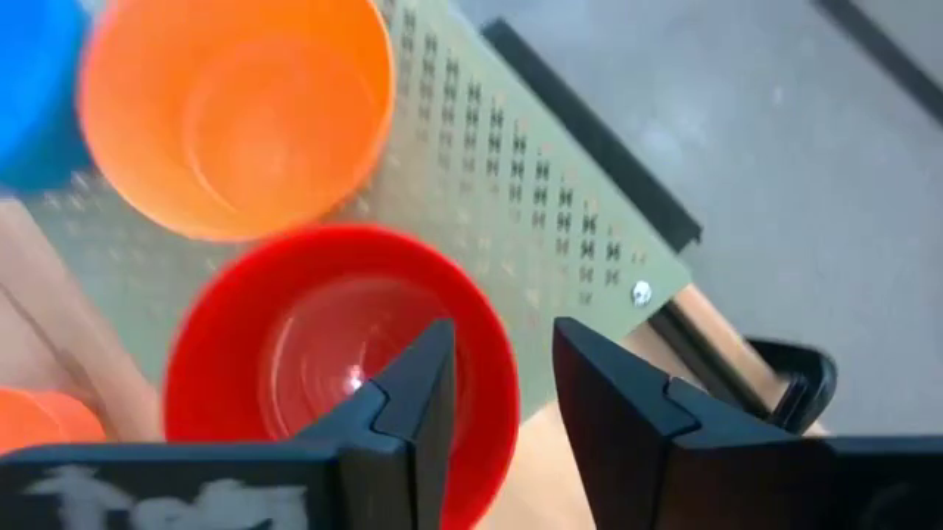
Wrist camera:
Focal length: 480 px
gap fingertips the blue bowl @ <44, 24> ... 212 millimetres
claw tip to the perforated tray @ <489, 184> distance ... 125 millimetres
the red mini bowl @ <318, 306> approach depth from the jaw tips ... 88 millimetres
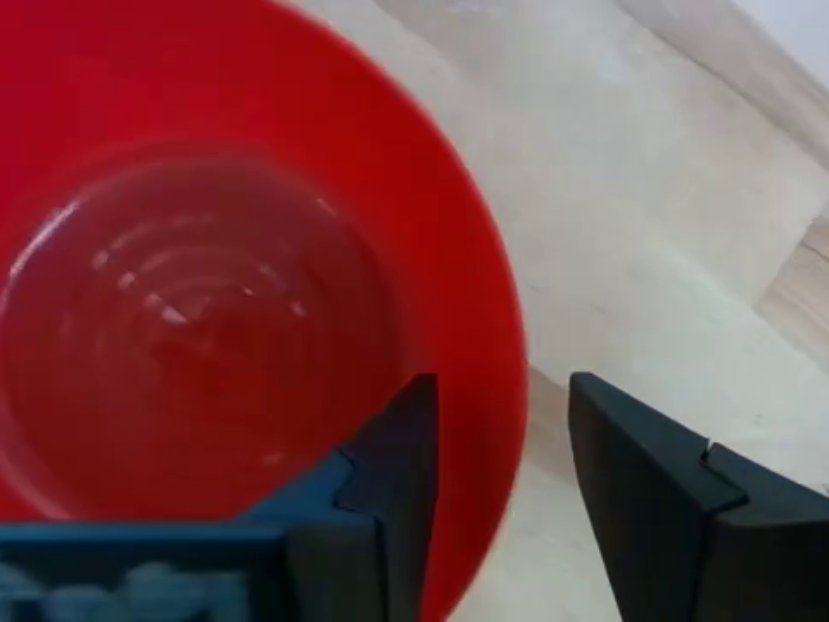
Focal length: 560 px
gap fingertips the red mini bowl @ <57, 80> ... 108 millimetres
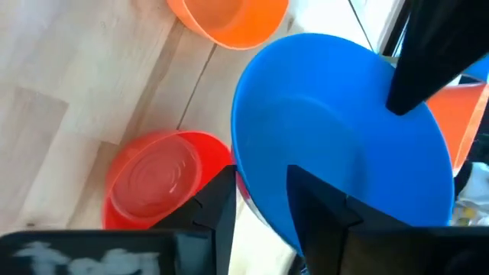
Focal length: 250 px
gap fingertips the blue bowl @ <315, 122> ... 67 millimetres
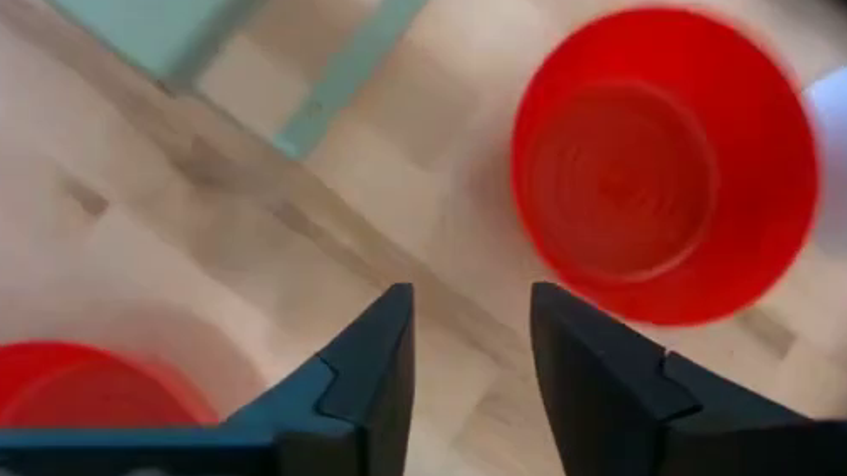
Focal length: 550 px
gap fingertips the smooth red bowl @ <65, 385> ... 194 millimetres
